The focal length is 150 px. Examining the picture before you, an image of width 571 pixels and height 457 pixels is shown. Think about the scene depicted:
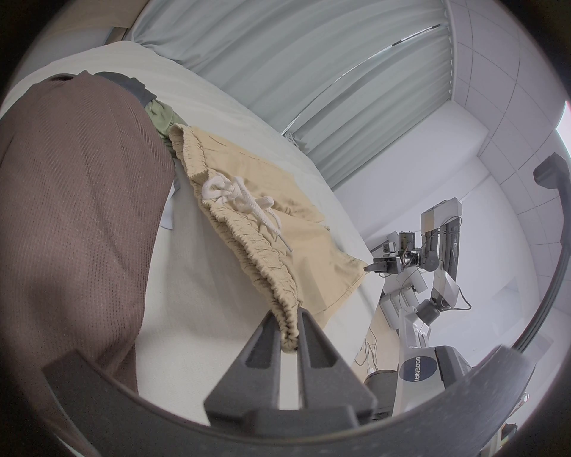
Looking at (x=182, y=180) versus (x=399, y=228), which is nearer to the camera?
(x=182, y=180)

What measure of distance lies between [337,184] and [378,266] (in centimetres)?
212.2

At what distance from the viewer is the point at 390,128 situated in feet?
5.046

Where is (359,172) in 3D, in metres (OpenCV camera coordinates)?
(1.113, -0.850, 2.098)

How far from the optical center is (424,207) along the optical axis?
5.799 ft

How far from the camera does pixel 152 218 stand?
0.123 metres

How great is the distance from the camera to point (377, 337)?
4.584 ft

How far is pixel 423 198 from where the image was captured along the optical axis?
1.720 metres

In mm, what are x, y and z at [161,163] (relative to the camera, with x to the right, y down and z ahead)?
(-154, -81, 150)

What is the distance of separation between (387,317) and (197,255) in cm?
273.6

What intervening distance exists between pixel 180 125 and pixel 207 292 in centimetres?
22.2

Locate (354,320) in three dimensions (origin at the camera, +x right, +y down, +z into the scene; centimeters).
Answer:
(17.9, 23.8, 34.2)

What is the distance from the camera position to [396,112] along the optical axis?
1312 mm

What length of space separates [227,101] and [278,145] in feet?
1.270

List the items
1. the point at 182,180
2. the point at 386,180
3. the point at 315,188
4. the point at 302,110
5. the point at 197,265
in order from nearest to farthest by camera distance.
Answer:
the point at 197,265 < the point at 182,180 < the point at 315,188 < the point at 302,110 < the point at 386,180

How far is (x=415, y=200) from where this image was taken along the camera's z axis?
5.813 feet

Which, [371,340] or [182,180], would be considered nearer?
[182,180]

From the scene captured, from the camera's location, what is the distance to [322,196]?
858 millimetres

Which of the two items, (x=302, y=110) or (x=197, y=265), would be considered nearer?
(x=197, y=265)

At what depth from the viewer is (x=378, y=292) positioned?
689 millimetres

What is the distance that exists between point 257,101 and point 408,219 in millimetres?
2428

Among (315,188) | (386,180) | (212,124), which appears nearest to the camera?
(212,124)

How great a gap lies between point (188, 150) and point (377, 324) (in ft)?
7.656
